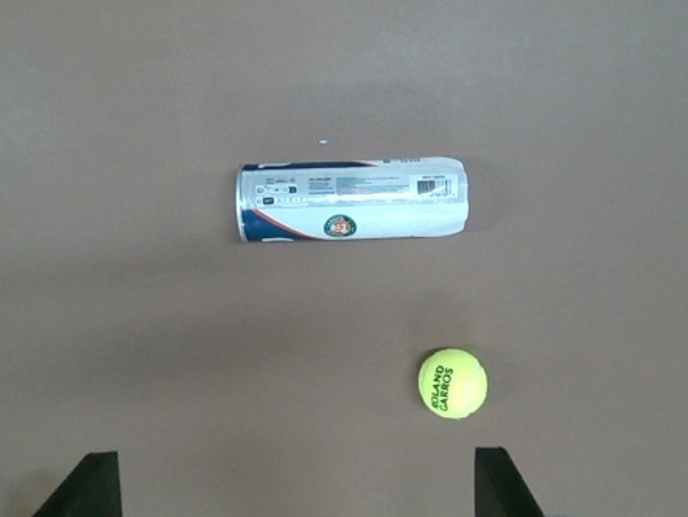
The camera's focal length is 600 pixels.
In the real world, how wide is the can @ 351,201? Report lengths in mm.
70 mm
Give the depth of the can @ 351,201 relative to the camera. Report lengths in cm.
54.1 cm
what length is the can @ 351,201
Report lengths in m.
0.209 m
